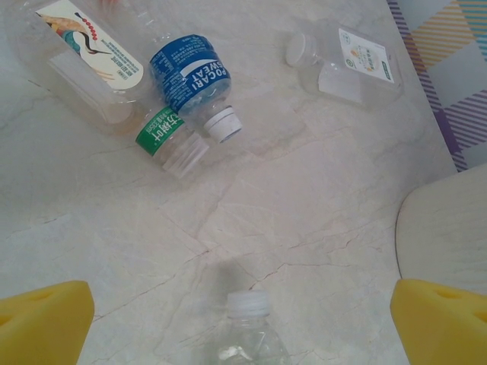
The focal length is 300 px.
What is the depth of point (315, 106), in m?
0.389
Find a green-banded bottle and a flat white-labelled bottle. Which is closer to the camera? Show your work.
Green-banded bottle: pixel (163, 132), depth ≈ 23.0 cm
Flat white-labelled bottle: pixel (345, 65), depth ≈ 35.7 cm
Comparison: 23.0 < 35.7
Answer: green-banded bottle
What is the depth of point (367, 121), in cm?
43.1
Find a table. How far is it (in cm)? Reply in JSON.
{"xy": [303, 198], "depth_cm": 33.6}
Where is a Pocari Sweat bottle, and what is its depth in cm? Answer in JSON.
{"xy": [194, 76], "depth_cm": 25.0}
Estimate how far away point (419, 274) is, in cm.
35.3
